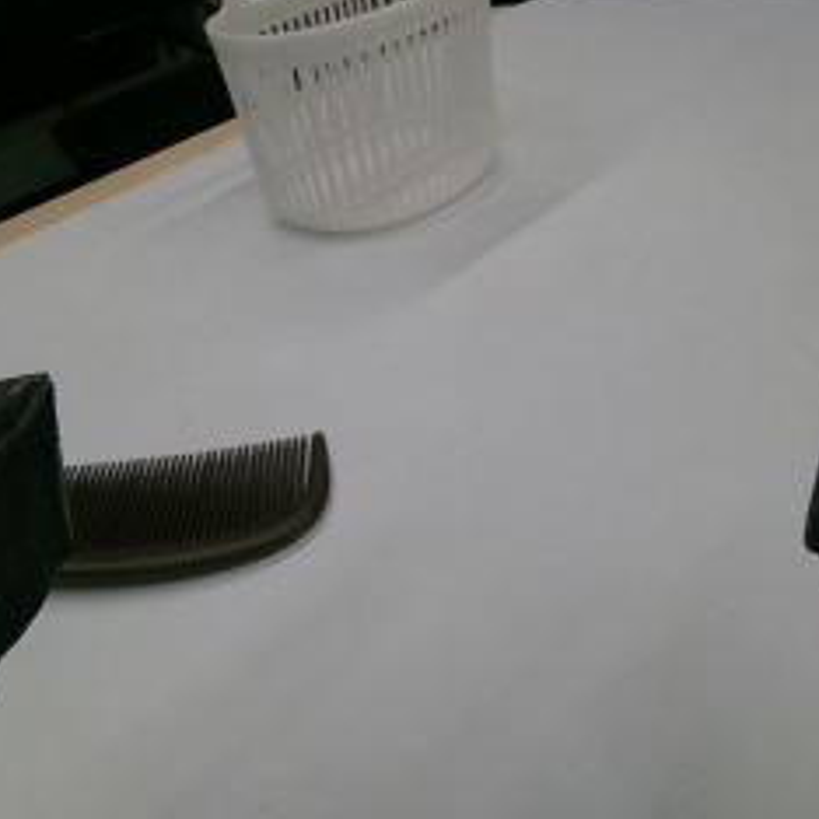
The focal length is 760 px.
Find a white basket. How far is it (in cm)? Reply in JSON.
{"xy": [355, 68], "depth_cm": 30.4}
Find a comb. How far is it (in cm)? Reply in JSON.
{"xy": [180, 516], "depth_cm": 22.8}
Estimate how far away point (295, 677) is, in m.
0.181
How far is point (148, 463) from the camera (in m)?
0.249
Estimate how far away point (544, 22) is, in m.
0.584
